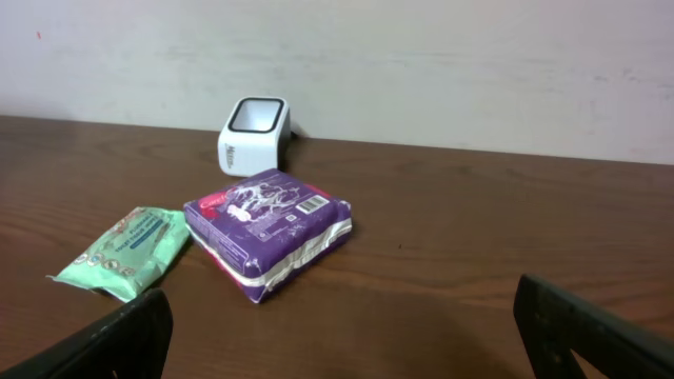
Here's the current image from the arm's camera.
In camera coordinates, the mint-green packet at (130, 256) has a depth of 31 centimeters.
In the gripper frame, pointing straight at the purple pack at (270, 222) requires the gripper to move down.
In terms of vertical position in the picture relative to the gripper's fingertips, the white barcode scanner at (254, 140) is further up.
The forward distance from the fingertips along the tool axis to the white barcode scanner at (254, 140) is 38 centimeters.
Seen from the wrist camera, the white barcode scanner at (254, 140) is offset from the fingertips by 11 centimeters left.
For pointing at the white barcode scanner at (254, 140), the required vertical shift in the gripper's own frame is down.
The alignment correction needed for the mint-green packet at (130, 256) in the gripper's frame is 19 centimeters left and 12 centimeters down.
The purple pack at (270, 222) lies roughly 22 centimeters from the fingertips.
